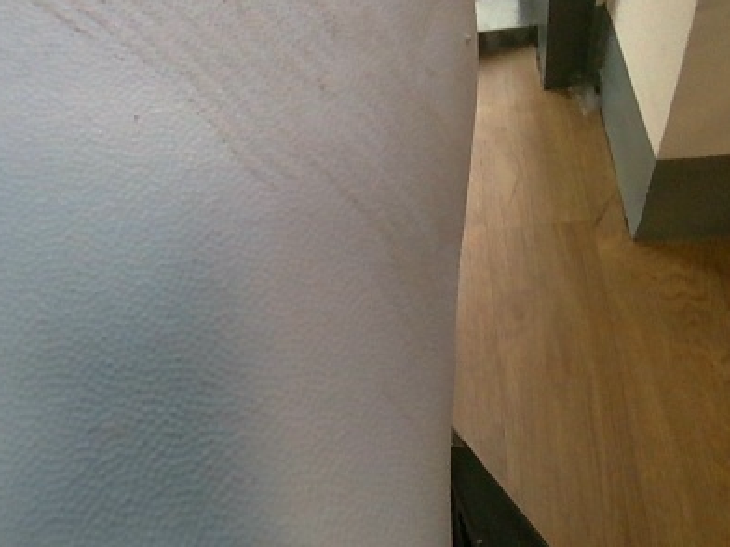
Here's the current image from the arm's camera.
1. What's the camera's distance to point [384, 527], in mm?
Roughly 69 mm from the viewpoint.
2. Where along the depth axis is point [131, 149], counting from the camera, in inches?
Roughly 2.6 in from the viewpoint.
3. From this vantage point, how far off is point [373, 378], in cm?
6.9 cm.
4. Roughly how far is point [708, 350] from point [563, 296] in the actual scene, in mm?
Just about 133 mm.
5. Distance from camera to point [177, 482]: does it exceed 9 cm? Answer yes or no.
No
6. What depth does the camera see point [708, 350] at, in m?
About 0.662 m from the camera.
